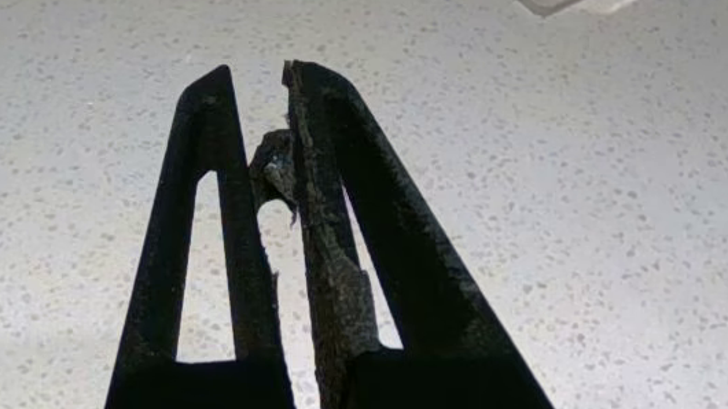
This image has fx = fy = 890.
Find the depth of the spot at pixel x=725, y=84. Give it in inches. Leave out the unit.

17.5

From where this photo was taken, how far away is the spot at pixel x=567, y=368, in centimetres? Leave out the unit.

35.7

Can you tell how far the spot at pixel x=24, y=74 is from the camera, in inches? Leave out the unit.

16.5

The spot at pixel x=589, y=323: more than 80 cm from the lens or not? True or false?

False

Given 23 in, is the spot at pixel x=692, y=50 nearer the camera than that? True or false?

True

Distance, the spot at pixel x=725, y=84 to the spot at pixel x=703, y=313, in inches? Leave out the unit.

4.9

